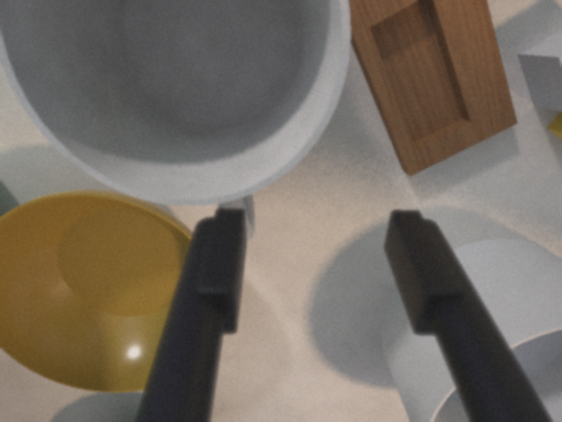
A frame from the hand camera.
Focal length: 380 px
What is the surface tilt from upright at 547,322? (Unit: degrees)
0

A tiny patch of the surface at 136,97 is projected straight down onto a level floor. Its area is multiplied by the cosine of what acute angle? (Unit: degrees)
88

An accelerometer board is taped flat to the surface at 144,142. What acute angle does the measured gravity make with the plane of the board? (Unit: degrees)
2

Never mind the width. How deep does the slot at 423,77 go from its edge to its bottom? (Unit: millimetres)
10

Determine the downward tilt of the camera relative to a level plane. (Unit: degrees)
65

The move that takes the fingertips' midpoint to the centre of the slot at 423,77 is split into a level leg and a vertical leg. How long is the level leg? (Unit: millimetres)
79

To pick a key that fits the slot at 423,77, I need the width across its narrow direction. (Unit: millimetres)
33

